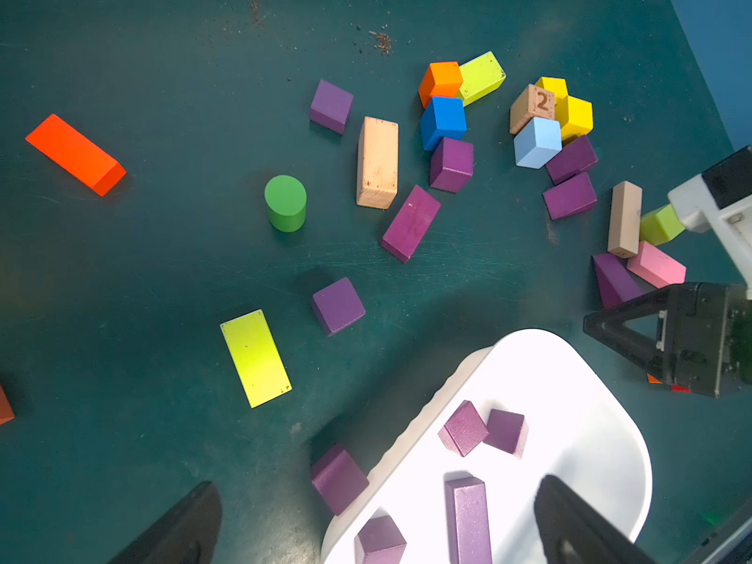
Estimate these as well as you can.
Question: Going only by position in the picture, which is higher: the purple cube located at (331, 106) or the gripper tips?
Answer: the purple cube located at (331, 106)

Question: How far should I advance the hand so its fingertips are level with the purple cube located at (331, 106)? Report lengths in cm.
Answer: around 24.1 cm

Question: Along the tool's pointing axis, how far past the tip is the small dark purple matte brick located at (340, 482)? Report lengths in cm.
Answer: around 7.7 cm

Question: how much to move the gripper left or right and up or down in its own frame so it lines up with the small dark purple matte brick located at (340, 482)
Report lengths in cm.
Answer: left 2.4 cm and down 10.8 cm

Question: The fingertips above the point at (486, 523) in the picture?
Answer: yes

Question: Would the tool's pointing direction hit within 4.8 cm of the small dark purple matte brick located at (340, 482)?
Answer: no

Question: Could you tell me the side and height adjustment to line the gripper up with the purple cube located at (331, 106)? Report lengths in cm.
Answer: left 3.8 cm and up 10.7 cm

